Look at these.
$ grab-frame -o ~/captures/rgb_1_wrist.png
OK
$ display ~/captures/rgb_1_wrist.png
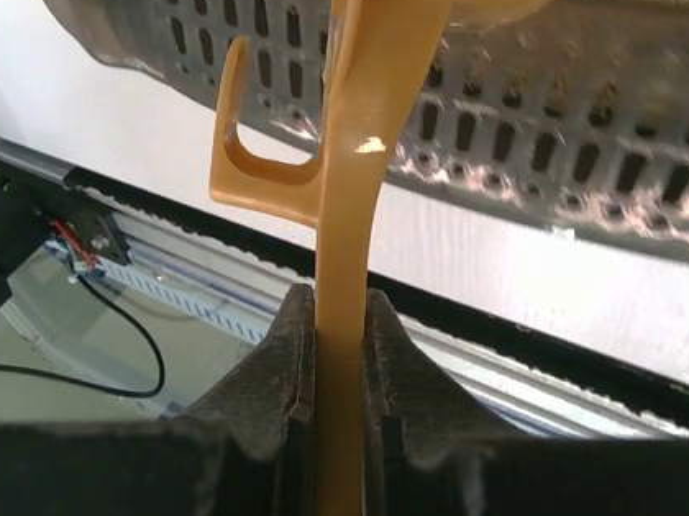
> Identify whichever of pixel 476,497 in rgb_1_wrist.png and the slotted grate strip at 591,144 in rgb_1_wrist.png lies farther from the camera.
slotted grate strip at 591,144 in rgb_1_wrist.png
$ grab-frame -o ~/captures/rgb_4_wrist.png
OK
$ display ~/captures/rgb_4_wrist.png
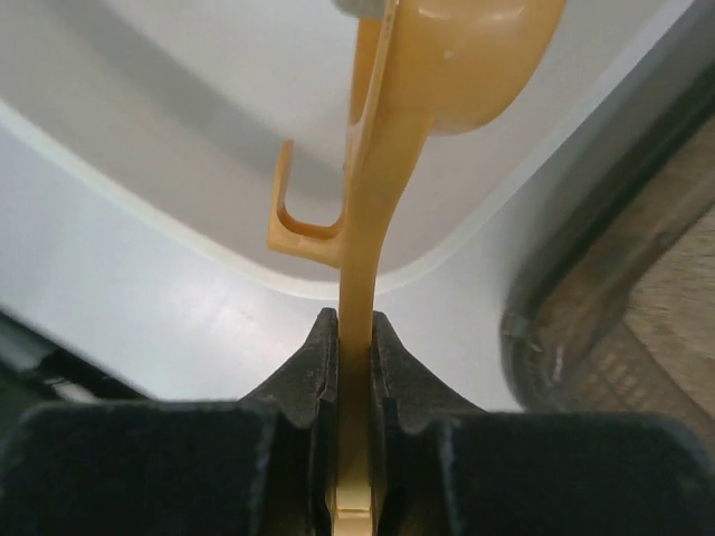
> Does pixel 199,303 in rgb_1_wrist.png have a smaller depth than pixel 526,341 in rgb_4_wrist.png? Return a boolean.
false
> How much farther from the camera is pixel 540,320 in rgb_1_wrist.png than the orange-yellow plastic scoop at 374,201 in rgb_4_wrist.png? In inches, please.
9.0
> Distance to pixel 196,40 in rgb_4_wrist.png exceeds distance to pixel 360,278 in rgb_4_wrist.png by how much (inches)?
5.6
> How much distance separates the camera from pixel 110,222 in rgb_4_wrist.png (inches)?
10.7
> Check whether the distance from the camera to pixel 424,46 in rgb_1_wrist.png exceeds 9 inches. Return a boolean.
false
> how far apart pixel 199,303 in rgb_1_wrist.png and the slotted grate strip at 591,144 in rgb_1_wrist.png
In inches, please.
16.8
